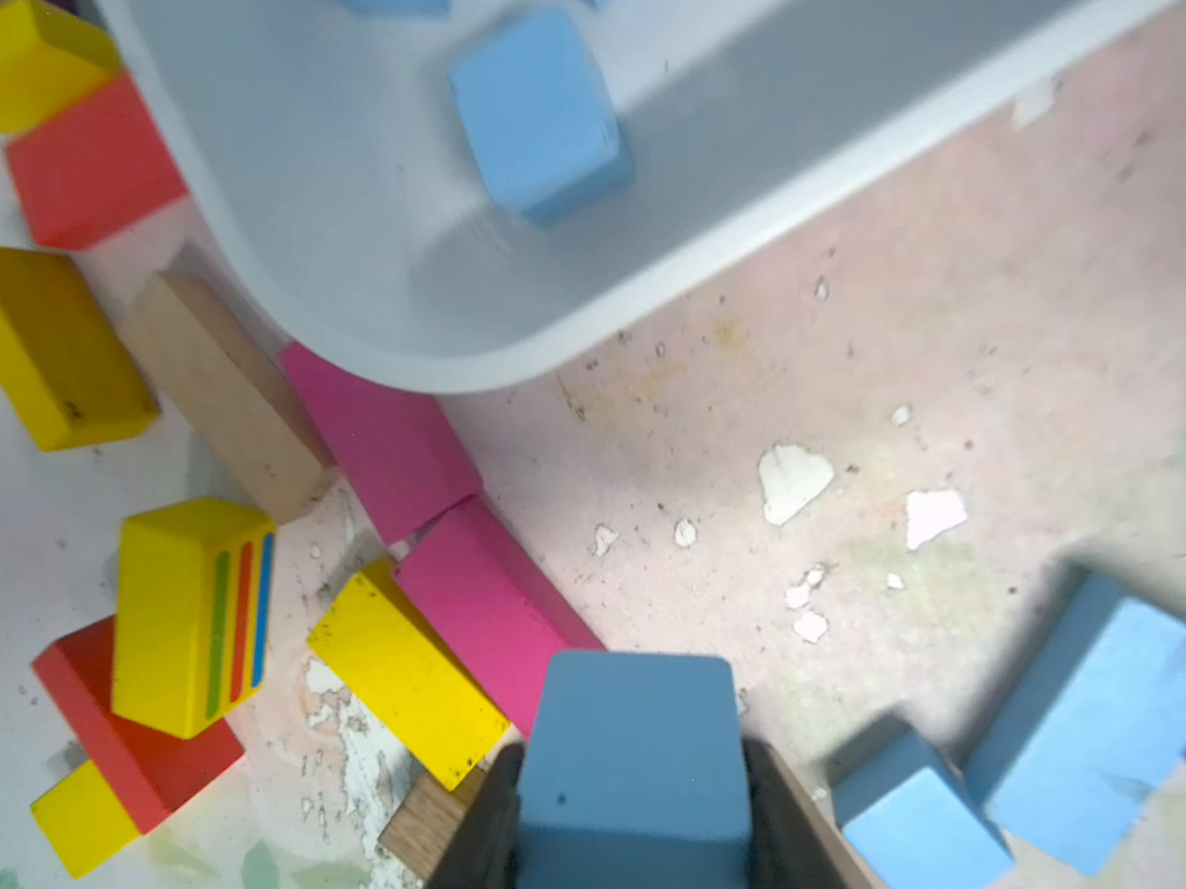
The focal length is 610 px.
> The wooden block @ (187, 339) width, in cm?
About 3.1 cm, judging by the image.
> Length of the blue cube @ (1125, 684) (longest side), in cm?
Around 6.2 cm, longest side.
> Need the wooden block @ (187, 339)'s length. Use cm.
Roughly 8.2 cm.
